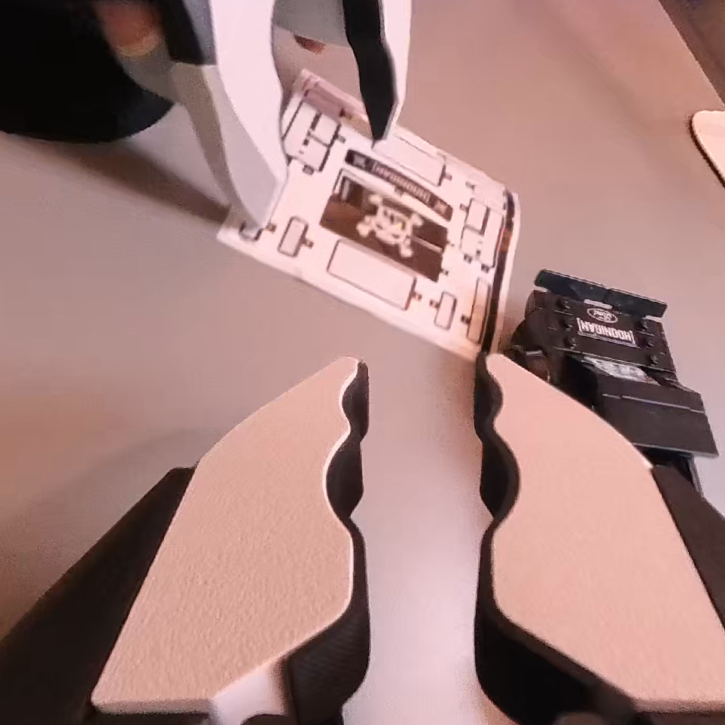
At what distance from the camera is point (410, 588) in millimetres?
174

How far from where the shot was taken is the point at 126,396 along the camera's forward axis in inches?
6.80

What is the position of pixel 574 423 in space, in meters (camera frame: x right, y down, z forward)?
(0.037, 0.011, 0.100)

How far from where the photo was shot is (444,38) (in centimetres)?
32.5

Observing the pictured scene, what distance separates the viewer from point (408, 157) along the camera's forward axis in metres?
0.267

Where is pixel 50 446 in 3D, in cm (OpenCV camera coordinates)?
(-7.6, 2.2, 16.0)

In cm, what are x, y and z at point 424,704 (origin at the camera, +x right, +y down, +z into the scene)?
(1.8, 9.5, 15.9)

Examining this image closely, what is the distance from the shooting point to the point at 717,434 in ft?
0.852

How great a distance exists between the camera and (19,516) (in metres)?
0.150

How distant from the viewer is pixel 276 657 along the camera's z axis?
66 millimetres

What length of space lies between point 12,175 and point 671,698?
209mm

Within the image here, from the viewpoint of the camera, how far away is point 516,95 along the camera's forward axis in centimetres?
32.7

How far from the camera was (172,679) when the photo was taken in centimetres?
6.5
